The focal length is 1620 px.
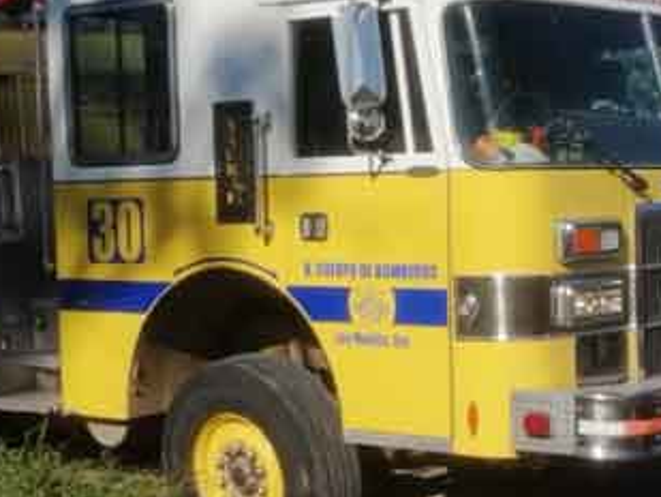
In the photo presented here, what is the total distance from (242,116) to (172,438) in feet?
4.91

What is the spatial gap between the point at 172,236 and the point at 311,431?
1.21 metres

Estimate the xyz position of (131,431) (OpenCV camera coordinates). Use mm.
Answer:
(-1126, 1044, 9382)

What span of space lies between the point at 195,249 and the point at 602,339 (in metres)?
1.95

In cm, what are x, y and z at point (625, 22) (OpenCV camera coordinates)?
(132, -101, 720)

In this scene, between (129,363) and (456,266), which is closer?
(456,266)

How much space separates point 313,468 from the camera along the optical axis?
7000 millimetres

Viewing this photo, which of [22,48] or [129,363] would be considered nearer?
[129,363]

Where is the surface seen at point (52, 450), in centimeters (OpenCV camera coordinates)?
(-138, 101, 824)

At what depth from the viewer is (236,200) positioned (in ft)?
24.0

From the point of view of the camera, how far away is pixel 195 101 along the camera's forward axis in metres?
7.51

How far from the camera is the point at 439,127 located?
259 inches

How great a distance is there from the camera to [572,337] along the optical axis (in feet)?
21.5

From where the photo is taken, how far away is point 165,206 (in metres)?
7.64

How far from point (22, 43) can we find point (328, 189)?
340cm

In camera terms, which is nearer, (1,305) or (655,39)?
(655,39)

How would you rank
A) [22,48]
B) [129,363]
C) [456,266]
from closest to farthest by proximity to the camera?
[456,266], [129,363], [22,48]

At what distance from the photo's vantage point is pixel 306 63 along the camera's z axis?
23.3 ft

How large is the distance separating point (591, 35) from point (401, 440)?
76.1 inches

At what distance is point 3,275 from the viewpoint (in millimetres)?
8631

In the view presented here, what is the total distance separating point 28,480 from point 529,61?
117 inches

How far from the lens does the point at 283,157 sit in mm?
7158

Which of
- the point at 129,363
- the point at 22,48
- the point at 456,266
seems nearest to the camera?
the point at 456,266
